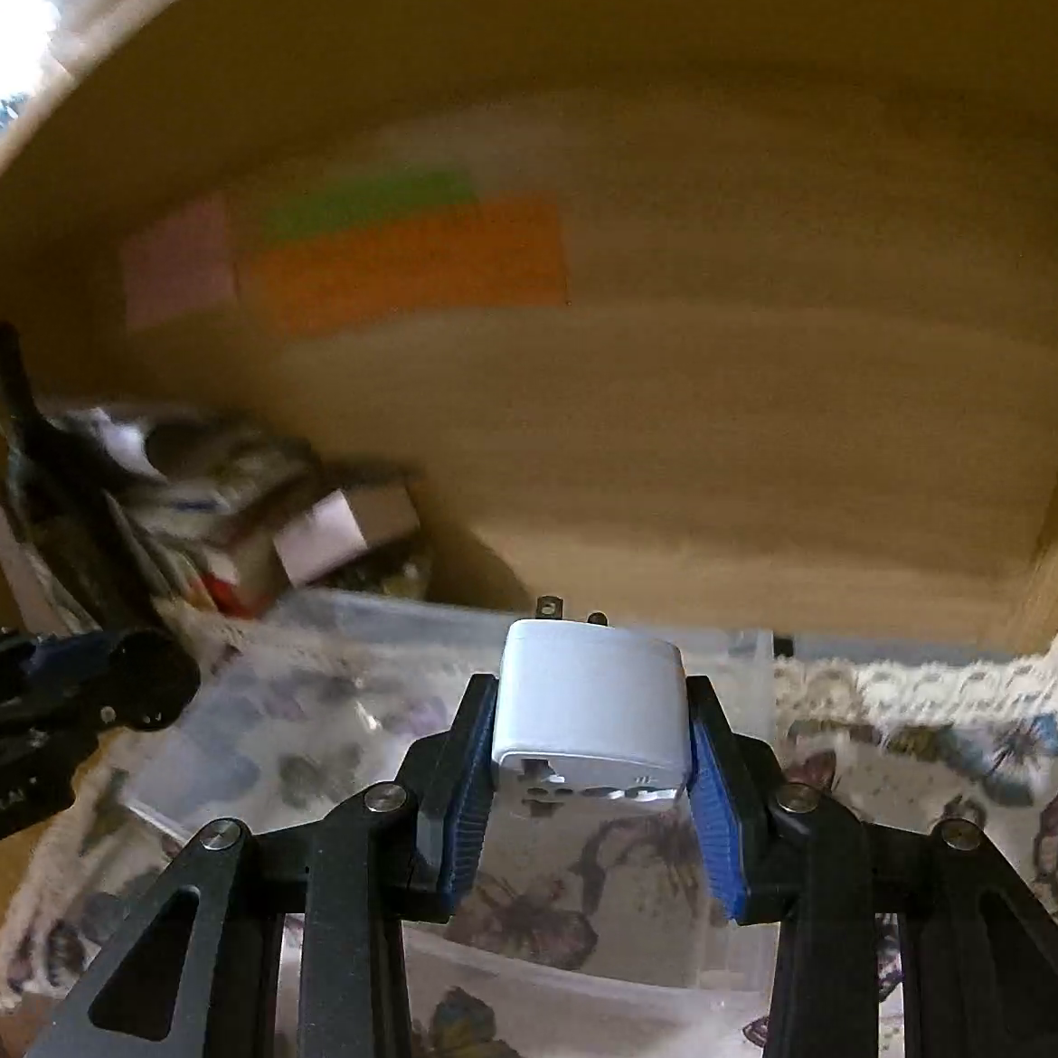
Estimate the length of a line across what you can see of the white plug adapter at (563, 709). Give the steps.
Physical size ≈ 3.5 cm
Endpoints: (496, 709), (687, 709)
Apparent size = 687 − 496 = 191 px
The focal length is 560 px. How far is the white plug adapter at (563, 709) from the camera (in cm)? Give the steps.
Distance = focal length × physical size ÷ apparent size = 560 × 3.5 ÷ 191 = 10.3 cm
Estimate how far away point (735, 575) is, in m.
0.356
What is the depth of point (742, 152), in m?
0.218
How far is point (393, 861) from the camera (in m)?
0.066
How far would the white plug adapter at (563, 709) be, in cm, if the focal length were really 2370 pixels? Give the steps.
Distance = focal length × physical size ÷ apparent size = 2370 × 3.5 ÷ 191 = 43.4 cm
